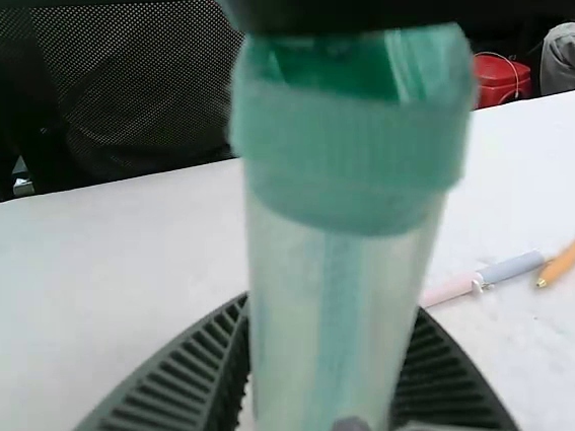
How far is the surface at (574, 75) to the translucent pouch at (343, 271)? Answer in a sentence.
The vector from the surface at (574, 75) to the translucent pouch at (343, 271) has a length of 66.3 inches.
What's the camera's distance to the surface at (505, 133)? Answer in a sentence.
The camera is separated from the surface at (505, 133) by 21.2 inches.
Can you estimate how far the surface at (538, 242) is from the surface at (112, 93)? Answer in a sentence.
The distance separating the surface at (112, 93) and the surface at (538, 242) is roughly 19.7 inches.
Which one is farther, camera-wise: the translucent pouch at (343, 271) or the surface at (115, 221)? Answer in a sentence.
For the translucent pouch at (343, 271) versus the surface at (115, 221), the deeper object is the surface at (115, 221).
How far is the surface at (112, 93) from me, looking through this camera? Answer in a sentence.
The camera is separated from the surface at (112, 93) by 22.6 inches.
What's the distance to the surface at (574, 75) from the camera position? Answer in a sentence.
From the lens, the surface at (574, 75) is about 56.7 inches away.
